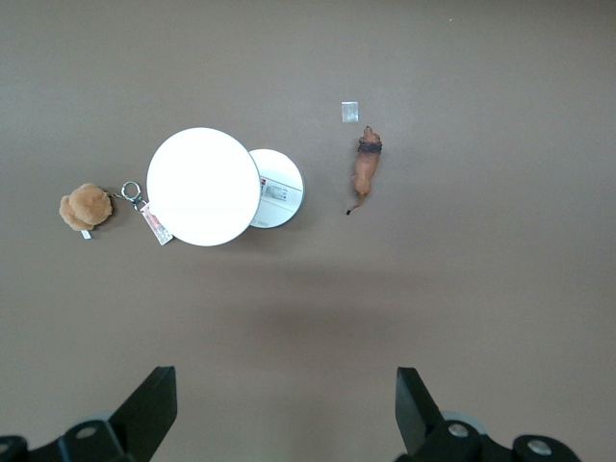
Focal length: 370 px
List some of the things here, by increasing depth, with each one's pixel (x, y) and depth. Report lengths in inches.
1. small white round disc: [203, 186], 14.5 in
2. brown plush keychain: [370, 148], 19.8 in
3. small white round disc: [282, 190], 22.2 in
4. clear plastic square: [349, 110], 22.2 in
5. brown plush keychain: [88, 206], 22.5 in

